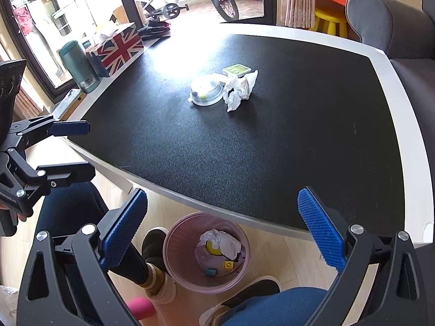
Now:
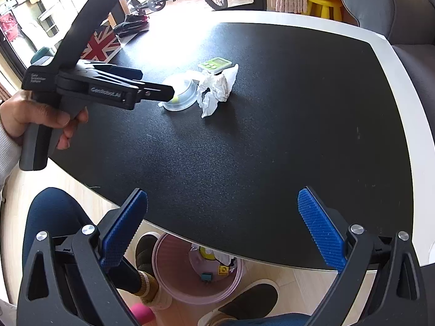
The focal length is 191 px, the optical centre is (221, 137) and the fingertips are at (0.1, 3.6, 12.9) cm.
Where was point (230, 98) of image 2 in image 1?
[250, 97]
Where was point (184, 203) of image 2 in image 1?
[213, 177]
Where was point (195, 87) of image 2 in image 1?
[222, 87]
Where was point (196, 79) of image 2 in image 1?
[222, 81]
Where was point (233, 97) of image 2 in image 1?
[253, 97]
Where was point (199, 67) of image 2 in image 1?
[223, 71]
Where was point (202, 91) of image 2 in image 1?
[228, 90]
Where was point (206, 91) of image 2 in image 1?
[231, 90]
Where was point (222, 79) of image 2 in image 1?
[245, 81]
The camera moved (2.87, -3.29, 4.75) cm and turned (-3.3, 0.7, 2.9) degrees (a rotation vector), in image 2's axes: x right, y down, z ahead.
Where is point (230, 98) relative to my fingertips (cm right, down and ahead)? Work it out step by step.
Same point in image 1: (250, 97)
Lens distortion: small
Without the rotation = (250, 97) rotated by (3.3, -0.7, -2.9) degrees = (246, 84)
Disparity in x = 246 - 230 = 16 px
Pixels from centre = 246 - 221 = 25 px
Depth = (focal length * move right - pixels from centre * move ahead) / disparity = (191 * 2.87 - 25 * 4.75) / 16 = (548.17 - 118.75) / 16 = 429.42 / 16 = 26.8 cm
Right of the camera = (x - centre x) * depth / focal length = (230 - 221) * 26.8 / 191 = 1.3 cm
Down from the camera = (y - centre y) * depth / focal length = (98 - 137) * 26.8 / 191 = -5.5 cm
From the fingertips = (right, down, depth) - fingertips = (1.3, -5.5, 26.8) - (0.1, 3.6, 12.9) = (1.2, -9.1, 13.9) cm
If I closed now, would that point be between the fingertips? no
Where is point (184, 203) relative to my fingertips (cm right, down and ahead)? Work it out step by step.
Same point in image 1: (213, 177)
Lens distortion: too large to triangulate
Depth by eye: about 19.2 cm
Right of the camera: about -3.9 cm
Down from the camera: about 7.0 cm
From the fingertips = (right, down, depth) - fingertips = (-3.9, 7.0, 19.2) - (0.1, 3.6, 12.9) = (-4.0, 3.4, 6.3) cm
If I closed now, would that point be between the fingertips? no
